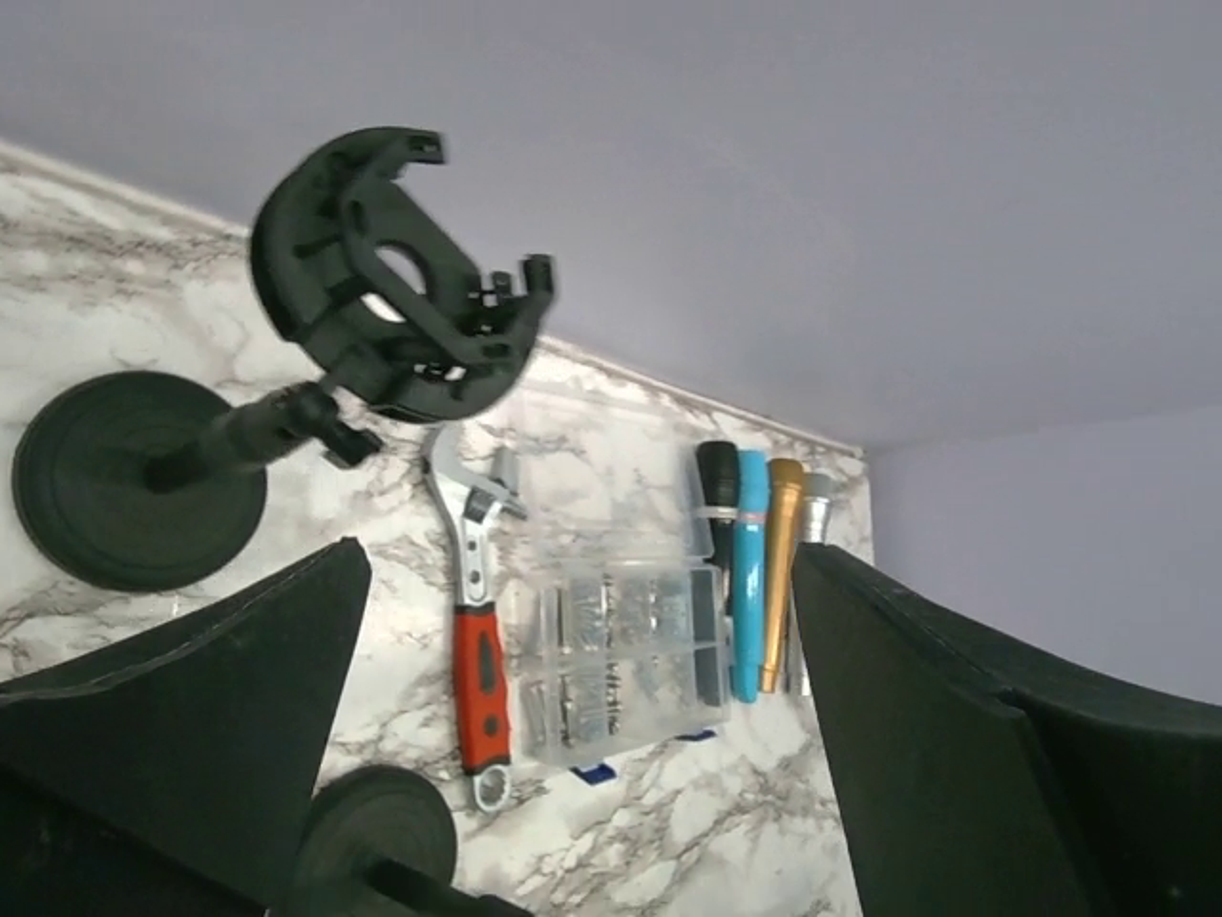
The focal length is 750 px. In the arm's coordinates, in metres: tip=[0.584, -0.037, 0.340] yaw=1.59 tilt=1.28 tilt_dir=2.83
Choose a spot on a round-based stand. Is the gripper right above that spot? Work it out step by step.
Round-based stand: pixel (125, 535)
Going straight down, the gripper lands at: (119, 619)
Error right in the image ~ -0.007 m
Error up in the image ~ 0.037 m
Image right, in the arm's axes = (cos(yaw), sin(yaw)) = (cos(1.59), sin(1.59)) = (-0.019, 1.000)
Image up, in the arm's axes = (-sin(yaw), cos(yaw)) = (-1.000, -0.019)
Move = error right * image right + error up * image up = -0.007 * (-0.019, 1.000) + 0.037 * (-1.000, -0.019) = (-0.037, -0.008) m
Target = tip + move = (0.584, -0.037) + (-0.037, -0.008) = (0.547, -0.045) m
Length of the move = sqrt((-0.037)**2 + (-0.008)**2) = 0.038 m
Lined up (within 0.02 m)? 0.038 >= 0.02, so no
